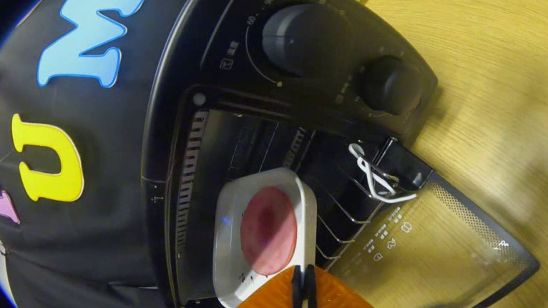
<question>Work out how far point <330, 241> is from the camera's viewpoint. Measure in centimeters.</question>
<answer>About 17.0 centimeters</answer>
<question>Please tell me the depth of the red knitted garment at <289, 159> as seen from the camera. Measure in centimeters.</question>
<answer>No red knitted garment in this image</answer>
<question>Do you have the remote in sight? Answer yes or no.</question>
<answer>No</answer>
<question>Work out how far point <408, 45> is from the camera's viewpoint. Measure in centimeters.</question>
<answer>About 11.0 centimeters</answer>
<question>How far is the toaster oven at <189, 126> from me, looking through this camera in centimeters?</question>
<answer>About 9.7 centimeters</answer>
